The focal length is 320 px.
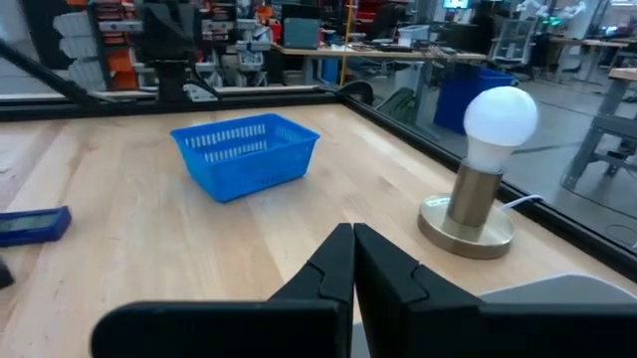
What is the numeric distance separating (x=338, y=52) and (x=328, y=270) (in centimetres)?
221.8

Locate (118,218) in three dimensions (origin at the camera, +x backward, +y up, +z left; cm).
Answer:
(-32.4, -3.8, 20.3)

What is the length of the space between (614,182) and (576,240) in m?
2.746

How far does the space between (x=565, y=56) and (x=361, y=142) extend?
5030 mm

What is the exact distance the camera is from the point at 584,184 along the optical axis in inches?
90.17

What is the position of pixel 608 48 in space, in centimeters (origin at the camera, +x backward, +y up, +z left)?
(-390.6, 161.5, -350.3)

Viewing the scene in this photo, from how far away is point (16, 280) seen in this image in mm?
247

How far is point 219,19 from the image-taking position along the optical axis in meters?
0.471

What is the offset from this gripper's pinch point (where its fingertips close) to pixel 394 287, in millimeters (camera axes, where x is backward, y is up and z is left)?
(46, -2, -4)

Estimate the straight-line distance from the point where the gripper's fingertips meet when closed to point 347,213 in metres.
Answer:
0.252

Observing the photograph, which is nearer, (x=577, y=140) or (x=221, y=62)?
(x=221, y=62)

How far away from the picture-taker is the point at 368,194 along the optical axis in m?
0.401

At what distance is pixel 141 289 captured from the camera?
0.816 ft

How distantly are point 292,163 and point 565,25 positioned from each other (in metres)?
5.165

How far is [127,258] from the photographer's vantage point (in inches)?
10.91

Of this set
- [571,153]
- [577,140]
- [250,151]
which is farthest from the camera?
[577,140]

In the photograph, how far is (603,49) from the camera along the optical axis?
3947mm

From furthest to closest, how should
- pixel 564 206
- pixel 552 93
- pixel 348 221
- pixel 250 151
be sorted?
pixel 552 93
pixel 564 206
pixel 250 151
pixel 348 221

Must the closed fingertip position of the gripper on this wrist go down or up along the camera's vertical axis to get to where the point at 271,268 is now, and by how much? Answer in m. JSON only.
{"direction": "down", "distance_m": 0.057}

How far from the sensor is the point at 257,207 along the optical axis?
0.360 metres

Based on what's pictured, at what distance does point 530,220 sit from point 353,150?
257 mm

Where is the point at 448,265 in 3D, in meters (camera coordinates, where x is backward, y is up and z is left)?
(-0.298, -0.078, -0.118)

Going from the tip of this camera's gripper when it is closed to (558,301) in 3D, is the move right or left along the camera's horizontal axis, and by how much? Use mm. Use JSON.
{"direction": "right", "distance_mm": 125}

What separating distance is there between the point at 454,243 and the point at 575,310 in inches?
11.68

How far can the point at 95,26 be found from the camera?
2.021 meters

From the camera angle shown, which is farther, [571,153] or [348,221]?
[571,153]

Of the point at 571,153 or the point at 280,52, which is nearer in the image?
the point at 280,52
